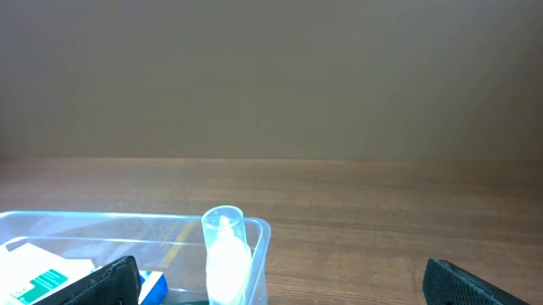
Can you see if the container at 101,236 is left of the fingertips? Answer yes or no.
Yes
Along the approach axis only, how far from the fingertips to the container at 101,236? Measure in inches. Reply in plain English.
It's 7.2 inches.
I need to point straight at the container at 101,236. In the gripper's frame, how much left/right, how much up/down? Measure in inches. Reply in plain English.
Move 8.1 inches left and 5.2 inches down.
